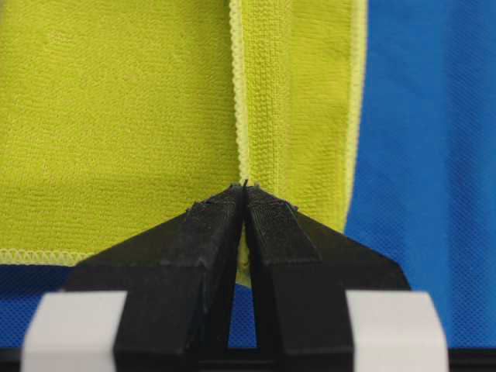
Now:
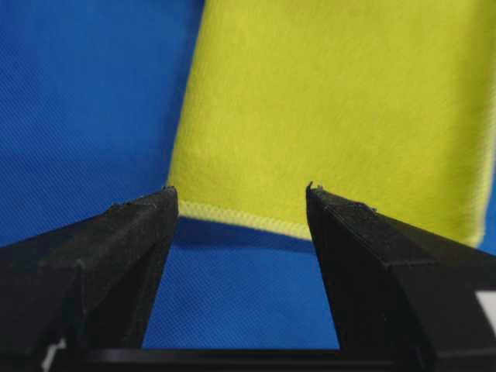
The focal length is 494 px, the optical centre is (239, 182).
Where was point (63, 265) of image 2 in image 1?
on the gripper
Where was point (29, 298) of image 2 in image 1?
on the gripper
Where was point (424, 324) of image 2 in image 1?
on the gripper
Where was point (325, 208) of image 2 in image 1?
on the gripper
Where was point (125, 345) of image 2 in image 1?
on the gripper
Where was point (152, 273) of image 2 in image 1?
on the gripper
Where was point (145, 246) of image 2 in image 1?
on the gripper
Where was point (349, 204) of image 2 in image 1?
on the gripper
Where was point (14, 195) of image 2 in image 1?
out of view
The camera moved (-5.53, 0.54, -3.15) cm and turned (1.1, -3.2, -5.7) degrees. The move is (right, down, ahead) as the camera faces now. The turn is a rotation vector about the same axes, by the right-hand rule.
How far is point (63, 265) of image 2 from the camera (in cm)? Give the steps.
Same point in image 1: it moves with the camera, so can't triangulate
Depth by eye ≈ 9.3 cm
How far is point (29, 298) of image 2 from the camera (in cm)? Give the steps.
Same point in image 1: it moves with the camera, so can't triangulate
Depth by eye ≈ 8.8 cm
